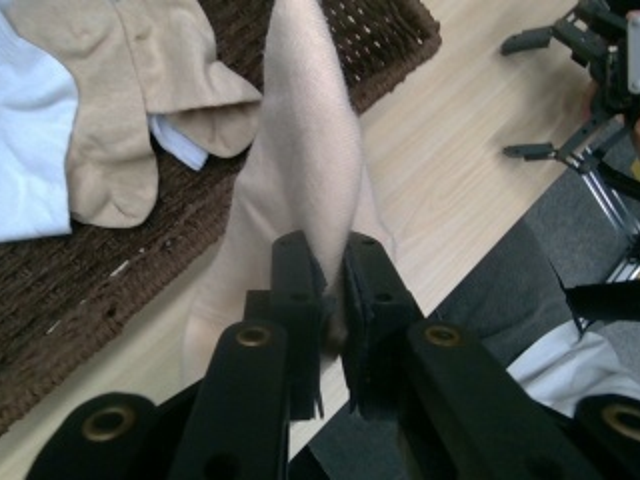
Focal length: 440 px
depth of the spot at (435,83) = 15.6 in
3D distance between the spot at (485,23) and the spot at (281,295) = 16.9 in
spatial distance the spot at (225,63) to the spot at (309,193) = 9.9 in
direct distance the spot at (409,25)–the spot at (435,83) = 6.0 in
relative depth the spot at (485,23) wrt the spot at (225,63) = 4.0 in
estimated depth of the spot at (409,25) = 9.9 in
